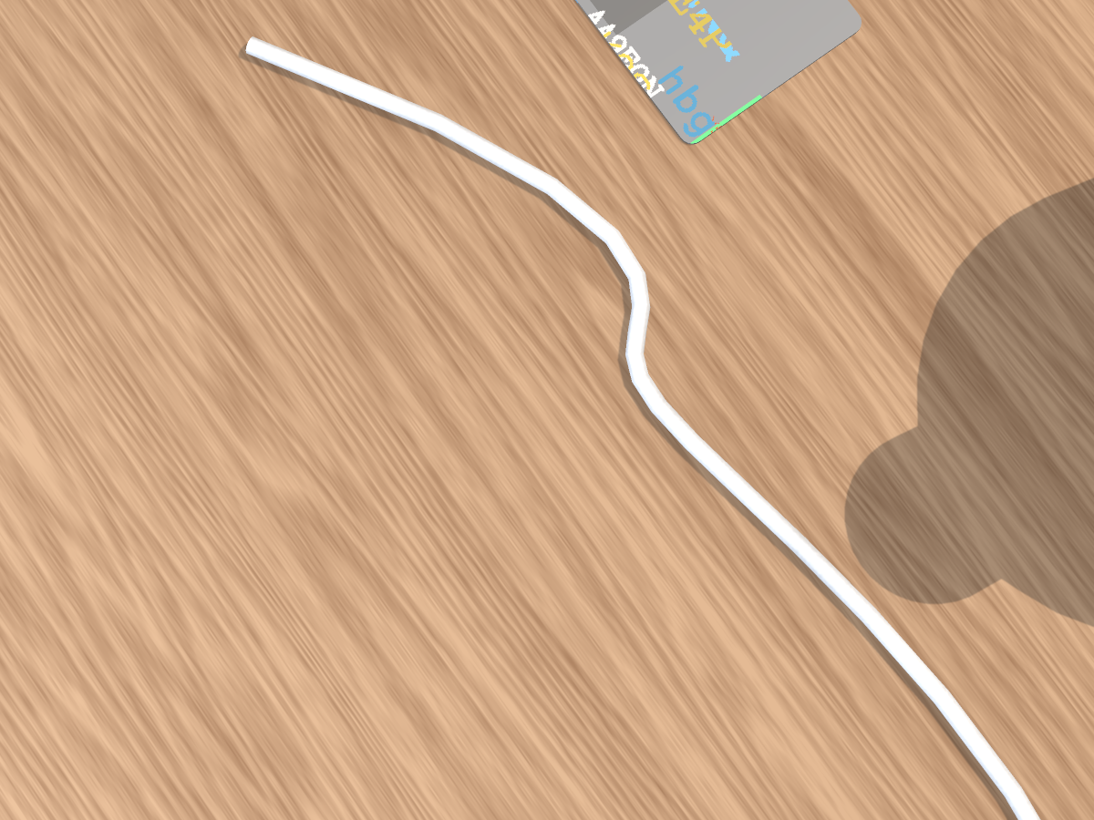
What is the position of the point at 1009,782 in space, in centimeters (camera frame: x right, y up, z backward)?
(10.4, -8.4, -36.9)

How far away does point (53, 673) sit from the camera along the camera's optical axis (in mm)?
377

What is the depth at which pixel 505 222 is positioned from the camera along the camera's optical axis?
1.292 ft

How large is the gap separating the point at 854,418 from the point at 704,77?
90mm

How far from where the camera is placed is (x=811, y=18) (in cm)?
40.1

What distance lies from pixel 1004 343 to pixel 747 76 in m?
0.089

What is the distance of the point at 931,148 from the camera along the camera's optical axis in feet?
1.302

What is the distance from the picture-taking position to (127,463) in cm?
38.4

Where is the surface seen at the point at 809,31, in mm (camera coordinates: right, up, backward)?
(64, 92, -401)

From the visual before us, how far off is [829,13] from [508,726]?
188mm

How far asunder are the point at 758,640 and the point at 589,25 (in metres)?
0.154

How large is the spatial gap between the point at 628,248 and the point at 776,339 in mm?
41

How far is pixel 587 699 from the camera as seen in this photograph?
14.81 inches

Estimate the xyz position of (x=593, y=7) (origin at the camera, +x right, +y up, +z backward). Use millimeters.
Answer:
(11, 98, -401)

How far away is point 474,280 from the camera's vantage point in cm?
39.1

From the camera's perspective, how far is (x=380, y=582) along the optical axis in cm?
38.0

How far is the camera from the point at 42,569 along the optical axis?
380mm

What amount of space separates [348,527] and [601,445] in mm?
62
